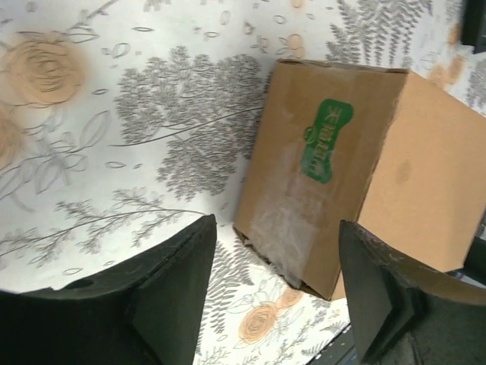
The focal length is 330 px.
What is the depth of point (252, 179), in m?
0.218
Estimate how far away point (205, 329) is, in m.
0.251
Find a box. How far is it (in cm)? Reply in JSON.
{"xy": [377, 154], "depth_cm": 15.1}
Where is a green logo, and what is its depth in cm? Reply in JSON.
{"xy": [335, 110], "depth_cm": 16.8}
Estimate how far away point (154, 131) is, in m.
0.179
